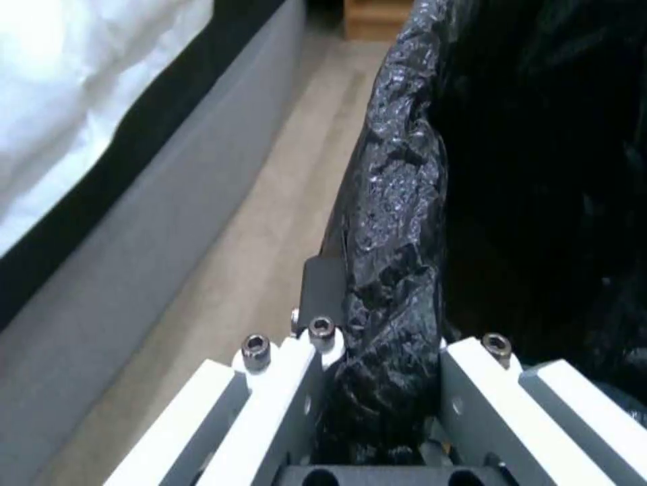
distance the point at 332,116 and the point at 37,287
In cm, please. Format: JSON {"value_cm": 71.8}
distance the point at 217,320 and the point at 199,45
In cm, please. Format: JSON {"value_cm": 34.9}
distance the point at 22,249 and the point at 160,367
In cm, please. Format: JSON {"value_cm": 23.7}
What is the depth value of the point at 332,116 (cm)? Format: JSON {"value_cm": 91.9}
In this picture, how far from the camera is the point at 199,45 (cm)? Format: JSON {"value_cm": 55.5}
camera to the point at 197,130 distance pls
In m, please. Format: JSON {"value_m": 0.566}
